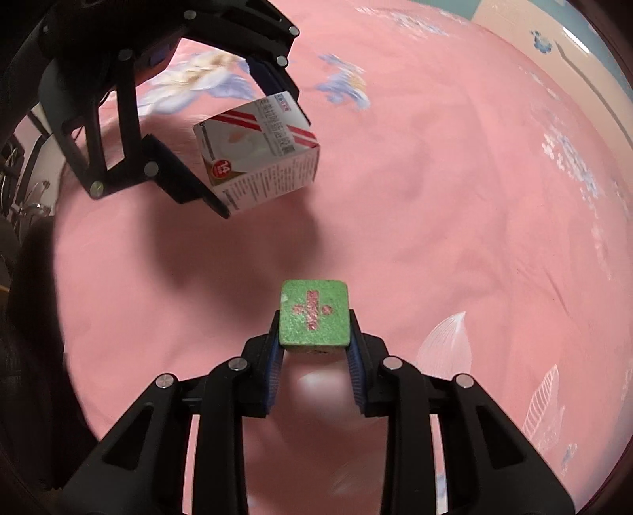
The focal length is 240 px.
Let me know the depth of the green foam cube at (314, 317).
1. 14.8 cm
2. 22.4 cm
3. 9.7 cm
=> 3. 9.7 cm
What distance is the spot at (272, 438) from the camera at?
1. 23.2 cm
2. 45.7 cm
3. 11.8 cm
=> 3. 11.8 cm
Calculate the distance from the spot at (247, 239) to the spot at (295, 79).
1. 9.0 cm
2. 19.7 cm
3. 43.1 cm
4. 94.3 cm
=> 2. 19.7 cm
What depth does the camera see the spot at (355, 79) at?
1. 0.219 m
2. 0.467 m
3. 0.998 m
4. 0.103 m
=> 1. 0.219 m
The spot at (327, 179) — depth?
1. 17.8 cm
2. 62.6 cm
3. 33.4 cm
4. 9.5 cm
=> 1. 17.8 cm
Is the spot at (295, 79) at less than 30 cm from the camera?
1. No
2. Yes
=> 2. Yes
